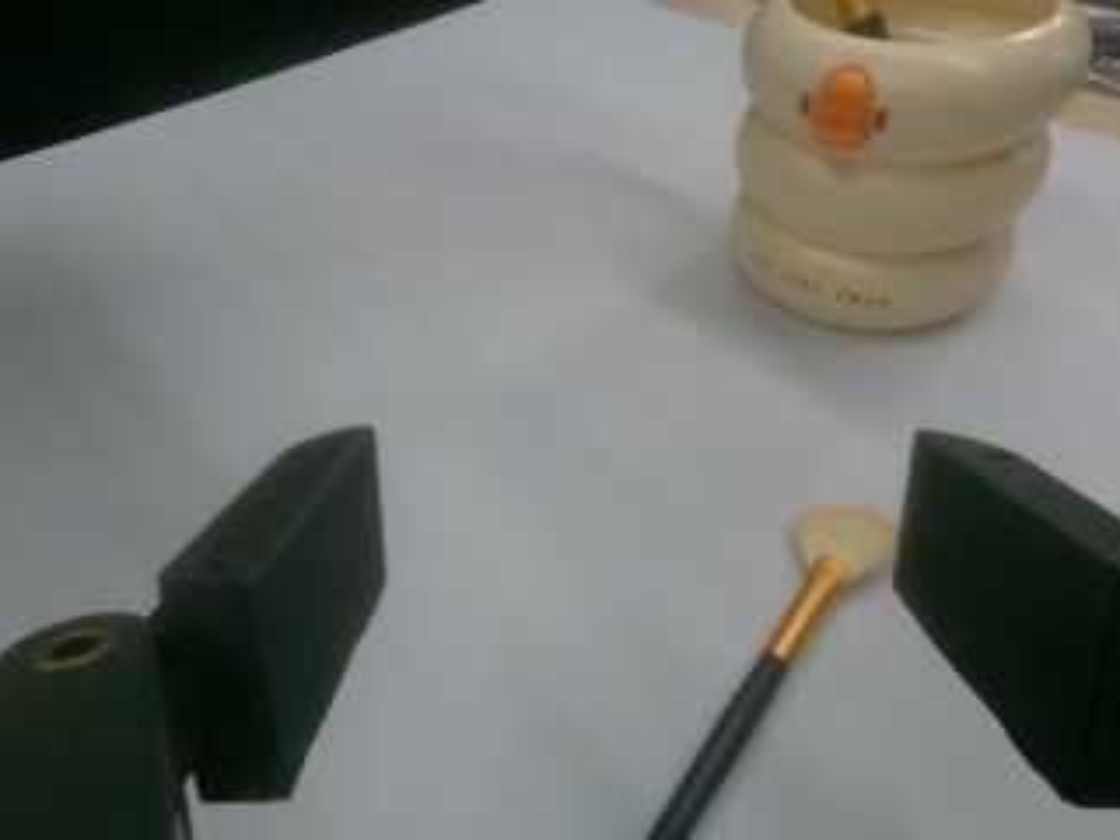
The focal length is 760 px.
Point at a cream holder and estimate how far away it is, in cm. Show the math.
Pixel: (894, 138)
Edges: (740, 164), (1044, 164)
Span in the image = 1044 - 740 = 304 px
True span ≈ 9.4 cm
Distance = focal length × true span / span in the image = 760 × 9.4 / 304 = 23.5 cm
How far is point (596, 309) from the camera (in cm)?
29.8
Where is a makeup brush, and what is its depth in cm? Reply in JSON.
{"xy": [841, 533], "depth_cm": 21.0}
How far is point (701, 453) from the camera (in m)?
0.242
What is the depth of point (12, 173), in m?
0.411
